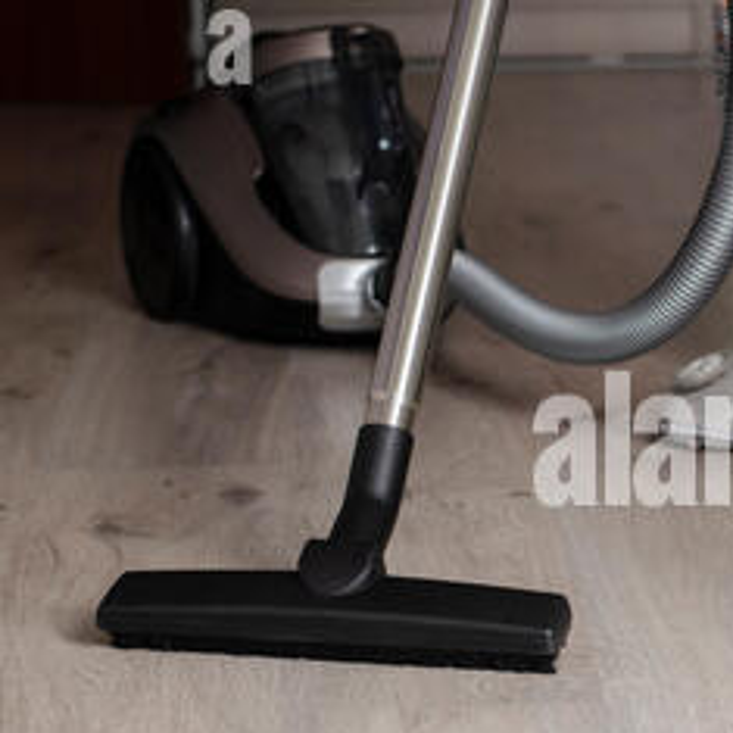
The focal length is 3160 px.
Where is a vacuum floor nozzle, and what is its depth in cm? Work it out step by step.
Position in the image: (335, 622)
Opposite edges: (104, 609), (566, 634)
Size in the image = sqrt((566 - 104)**2 + (634 - 609)**2) = 463 px
Physical size ~ 29.8 cm
Distance = focal length * physical size / size in the image = 3160 * 29.8 / 463 = 203.4 cm
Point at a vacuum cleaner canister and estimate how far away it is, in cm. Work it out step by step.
Position in the image: (279, 194)
Opposite edges: (176, 319), (394, 42)
Size in the image = sqrt((394 - 176)**2 + (319 - 42)**2) = 352 px
Physical size ~ 30.0 cm
Distance = focal length * physical size / size in the image = 3160 * 30.0 / 352 = 269.3 cm
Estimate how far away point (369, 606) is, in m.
2.029
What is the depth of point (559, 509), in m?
2.311
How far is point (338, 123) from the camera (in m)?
2.652
